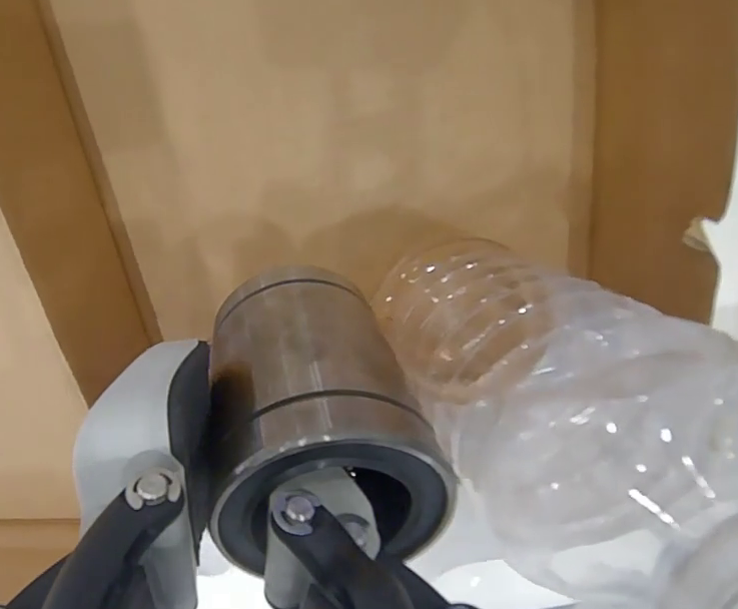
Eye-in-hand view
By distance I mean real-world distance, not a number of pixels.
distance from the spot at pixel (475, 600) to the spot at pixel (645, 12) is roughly 31.1 cm
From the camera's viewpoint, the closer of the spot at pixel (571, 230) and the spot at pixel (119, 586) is the spot at pixel (119, 586).
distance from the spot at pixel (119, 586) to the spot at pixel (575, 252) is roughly 23.0 cm
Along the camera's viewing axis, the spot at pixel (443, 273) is 19.0 cm out.
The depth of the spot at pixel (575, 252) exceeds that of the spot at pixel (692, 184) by 6.0 cm.
